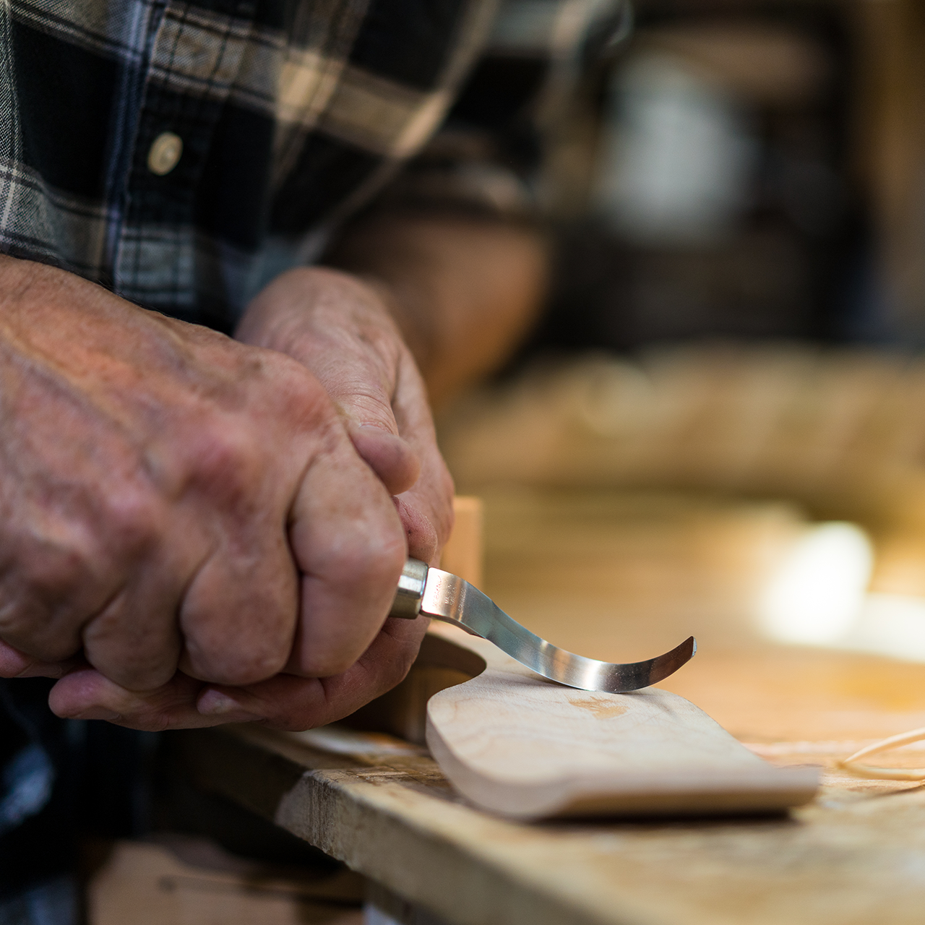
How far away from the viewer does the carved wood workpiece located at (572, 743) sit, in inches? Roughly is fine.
The camera is 13 in from the carved wood workpiece located at (572, 743).
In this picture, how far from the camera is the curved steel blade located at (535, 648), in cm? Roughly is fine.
About 38 cm from the camera.
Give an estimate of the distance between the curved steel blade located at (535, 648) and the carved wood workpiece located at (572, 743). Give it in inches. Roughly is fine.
roughly 2 in
